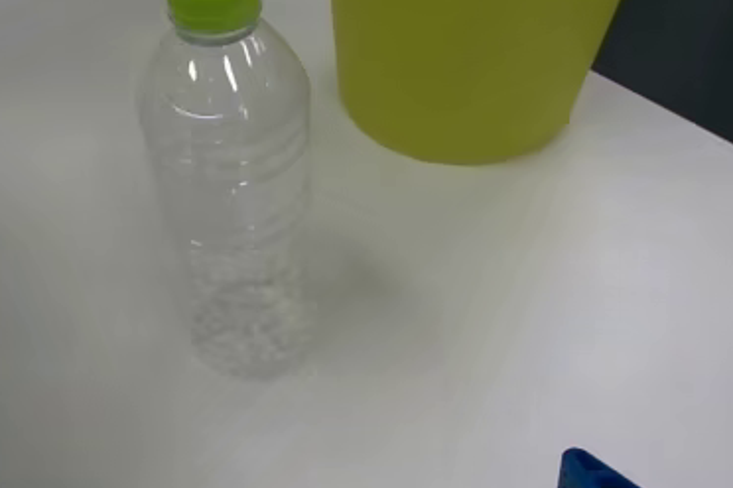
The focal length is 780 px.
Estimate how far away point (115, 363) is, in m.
0.398
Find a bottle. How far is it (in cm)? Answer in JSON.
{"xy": [225, 121], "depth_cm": 27.1}
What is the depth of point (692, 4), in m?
2.004
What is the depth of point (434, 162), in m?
0.487
